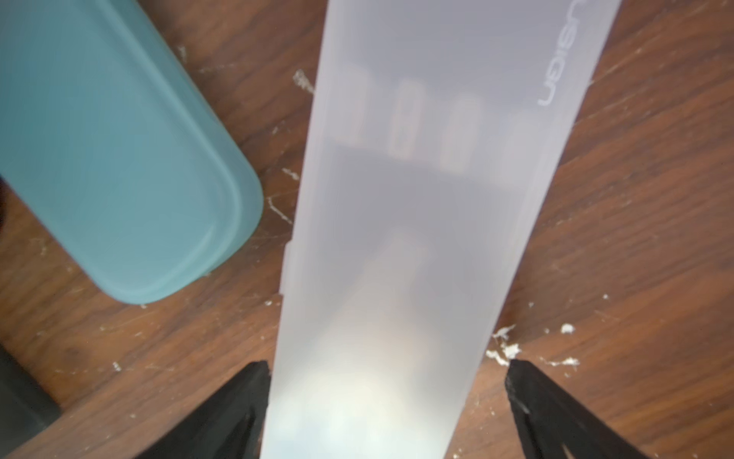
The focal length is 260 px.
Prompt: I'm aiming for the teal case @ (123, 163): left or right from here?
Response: left

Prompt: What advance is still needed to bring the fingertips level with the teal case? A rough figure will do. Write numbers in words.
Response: twenty-seven millimetres

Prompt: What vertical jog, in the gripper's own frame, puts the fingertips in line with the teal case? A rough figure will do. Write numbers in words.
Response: up sixty-seven millimetres

